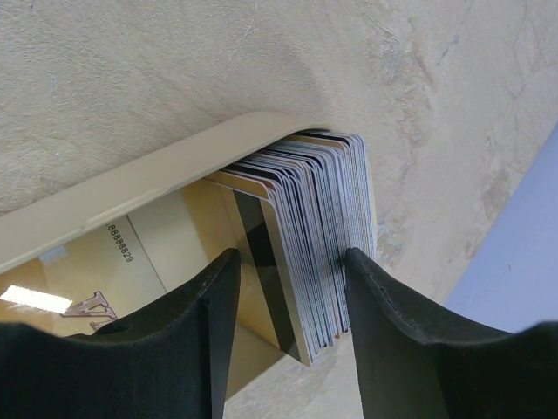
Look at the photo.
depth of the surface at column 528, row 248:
35.7 cm
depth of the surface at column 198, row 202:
15.6 cm
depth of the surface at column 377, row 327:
8.9 cm
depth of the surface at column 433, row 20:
21.6 cm
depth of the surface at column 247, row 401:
23.6 cm
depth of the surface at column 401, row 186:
25.2 cm
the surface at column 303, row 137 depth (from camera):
14.6 cm
